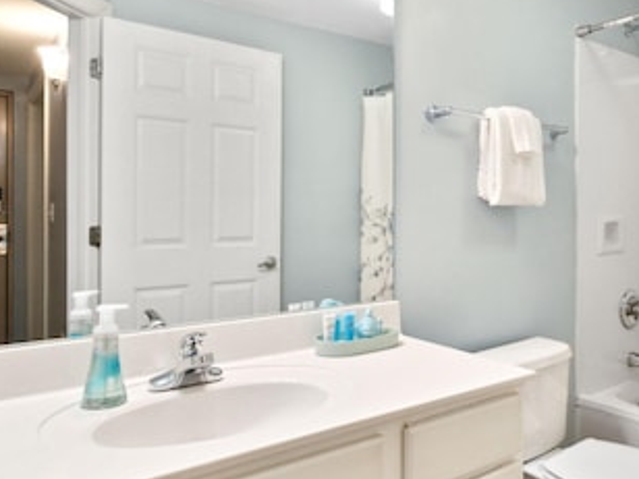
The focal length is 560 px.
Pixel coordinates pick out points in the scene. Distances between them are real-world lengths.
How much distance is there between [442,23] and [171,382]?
127 cm

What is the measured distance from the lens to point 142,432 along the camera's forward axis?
116 cm

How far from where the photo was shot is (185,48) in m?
1.40

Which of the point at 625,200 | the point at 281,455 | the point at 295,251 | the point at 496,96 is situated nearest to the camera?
the point at 281,455

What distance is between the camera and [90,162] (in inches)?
52.3

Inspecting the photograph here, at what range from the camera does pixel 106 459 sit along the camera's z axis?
92cm

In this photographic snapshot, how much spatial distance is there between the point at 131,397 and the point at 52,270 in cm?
32

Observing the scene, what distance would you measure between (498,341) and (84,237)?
128 cm

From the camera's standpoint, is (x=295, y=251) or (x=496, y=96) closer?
(x=295, y=251)

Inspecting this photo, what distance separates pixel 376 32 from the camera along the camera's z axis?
5.22ft

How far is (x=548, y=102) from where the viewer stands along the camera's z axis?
6.43 ft

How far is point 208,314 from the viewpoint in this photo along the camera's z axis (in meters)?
1.44

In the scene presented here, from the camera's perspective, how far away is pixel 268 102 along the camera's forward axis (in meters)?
1.48

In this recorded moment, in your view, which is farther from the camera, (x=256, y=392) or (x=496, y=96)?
(x=496, y=96)

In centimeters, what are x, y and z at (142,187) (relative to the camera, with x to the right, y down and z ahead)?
(-37, -12, 136)

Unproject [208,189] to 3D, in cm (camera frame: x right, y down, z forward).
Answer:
(-24, -12, 142)

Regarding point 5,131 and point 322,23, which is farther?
point 322,23

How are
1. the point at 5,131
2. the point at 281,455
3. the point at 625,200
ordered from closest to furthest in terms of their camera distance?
the point at 281,455 < the point at 5,131 < the point at 625,200

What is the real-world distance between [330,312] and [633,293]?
1.57m

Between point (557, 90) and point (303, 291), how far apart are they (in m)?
1.26

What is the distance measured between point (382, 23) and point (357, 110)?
27 centimetres

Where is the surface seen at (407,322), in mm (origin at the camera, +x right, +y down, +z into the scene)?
(279, 251, 1691)

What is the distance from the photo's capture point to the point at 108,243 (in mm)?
1351
